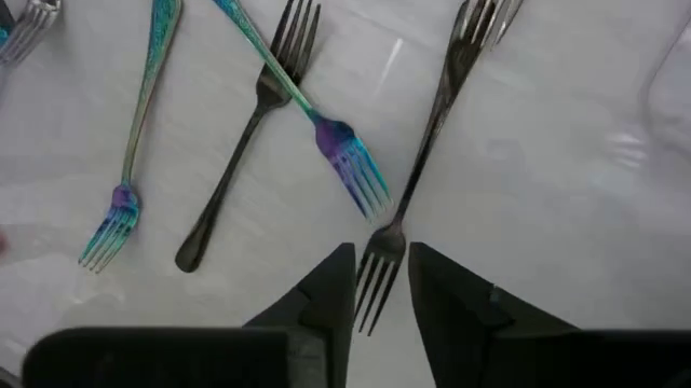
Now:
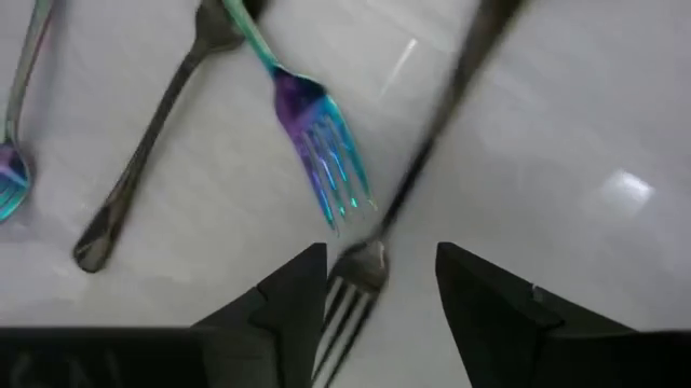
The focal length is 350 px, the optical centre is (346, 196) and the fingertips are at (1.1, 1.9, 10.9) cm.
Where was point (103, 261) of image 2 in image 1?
[195, 263]
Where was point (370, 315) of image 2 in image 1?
[396, 278]
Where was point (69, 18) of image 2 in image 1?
[162, 92]
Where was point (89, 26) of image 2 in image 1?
[178, 98]
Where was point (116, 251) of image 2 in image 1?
[205, 255]
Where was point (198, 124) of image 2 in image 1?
[262, 159]
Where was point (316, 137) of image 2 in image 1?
[349, 163]
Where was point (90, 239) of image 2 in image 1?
[184, 249]
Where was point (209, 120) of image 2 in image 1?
[269, 154]
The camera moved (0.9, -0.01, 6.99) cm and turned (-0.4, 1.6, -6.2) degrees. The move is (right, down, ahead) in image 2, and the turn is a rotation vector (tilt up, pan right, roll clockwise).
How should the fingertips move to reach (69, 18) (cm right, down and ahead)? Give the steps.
In image 1: (162, 92)
Lens distortion: small
Without the rotation = (162, 92) rotated by (0.4, -1.6, 6.2) degrees = (162, 68)
Disparity in x = 162 - 69 = 93 px
Pixels from centre = 162 - 346 = -184 px
Depth = (focal length * move right - pixels from centre * move ahead) / disparity = (350 * 0.9 - (-184) * 6.99) / 93 = (315 - (-1286.16)) / 93 = 1601.16 / 93 = 17.2 cm
Right of the camera ≈ -13.8 cm
Down from the camera ≈ -8.9 cm
Offset = (right, down, depth) - fingertips = (-13.8, -8.9, 17.2) - (1.1, 1.9, 10.9) = (-14.9, -10.8, 6.3) cm
Would closing now pinch that exact spot? no
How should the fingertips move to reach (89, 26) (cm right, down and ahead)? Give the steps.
In image 1: (178, 98)
Lens distortion: small
Without the rotation = (178, 98) rotated by (0.4, -1.6, 6.2) degrees = (177, 76)
Disparity in x = 177 - 89 = 88 px
Pixels from centre = 177 - 346 = -169 px
Depth = (focal length * move right - pixels from centre * move ahead) / disparity = (350 * 0.9 - (-169) * 6.99) / 88 = (315 - (-1181.31)) / 88 = 1496.31 / 88 = 17.0 cm
Right of the camera ≈ -12.7 cm
Down from the camera ≈ -8.4 cm
Offset = (right, down, depth) - fingertips = (-12.7, -8.4, 17.0) - (1.1, 1.9, 10.9) = (-13.8, -10.3, 6.1) cm
Would closing now pinch that exact spot? no
